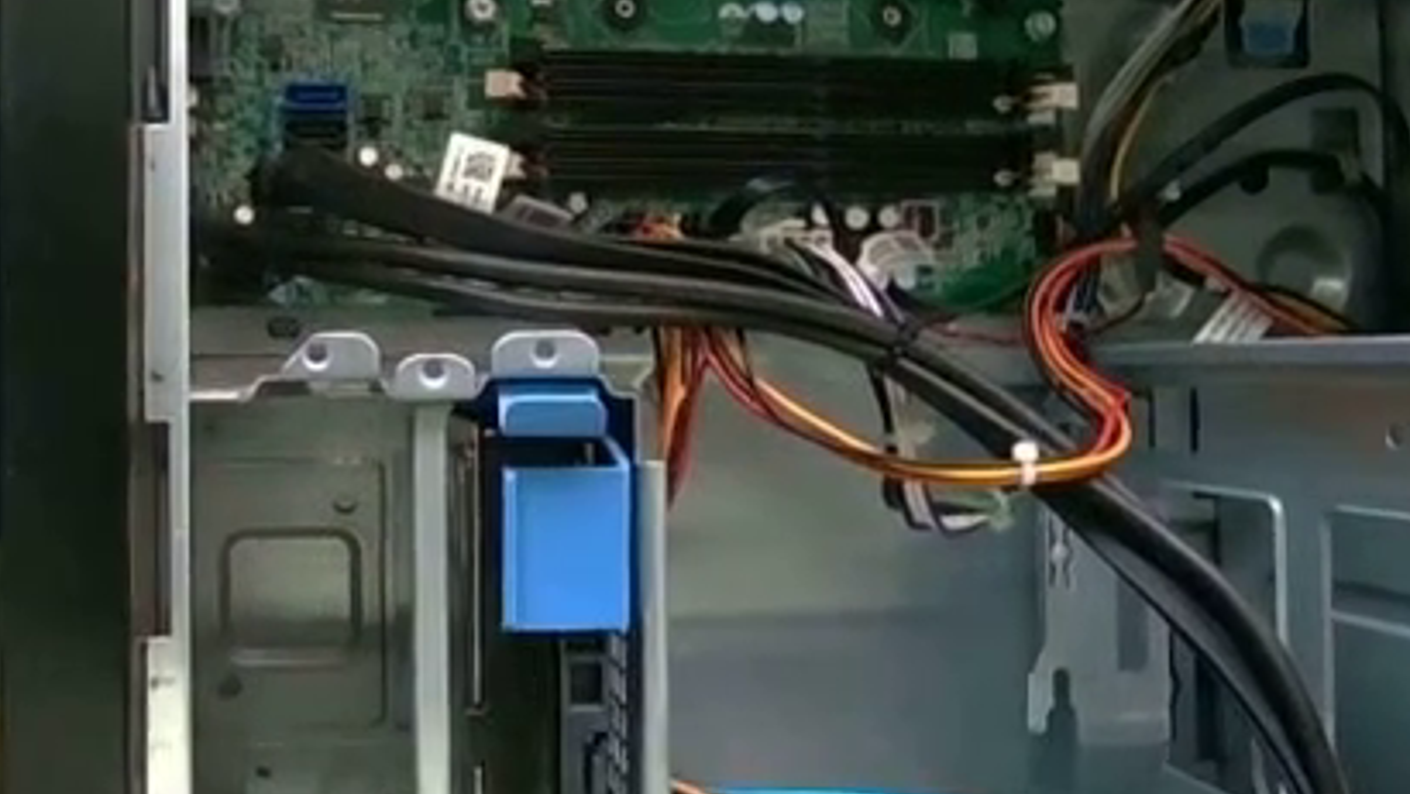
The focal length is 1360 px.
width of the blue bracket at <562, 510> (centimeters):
2.1
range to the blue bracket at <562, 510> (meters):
0.219
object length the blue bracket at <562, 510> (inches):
1.6
